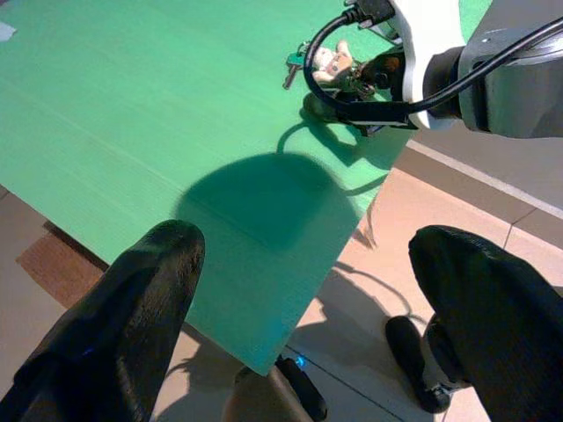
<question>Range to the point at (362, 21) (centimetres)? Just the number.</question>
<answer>21.1</answer>
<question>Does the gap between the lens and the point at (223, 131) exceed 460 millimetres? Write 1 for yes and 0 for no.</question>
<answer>0</answer>
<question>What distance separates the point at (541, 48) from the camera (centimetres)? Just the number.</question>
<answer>17.5</answer>
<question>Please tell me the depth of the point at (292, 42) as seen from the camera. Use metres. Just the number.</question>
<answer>0.348</answer>
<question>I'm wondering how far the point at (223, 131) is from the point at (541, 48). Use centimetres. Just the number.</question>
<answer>21.8</answer>
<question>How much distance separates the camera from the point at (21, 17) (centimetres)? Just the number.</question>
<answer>35.3</answer>
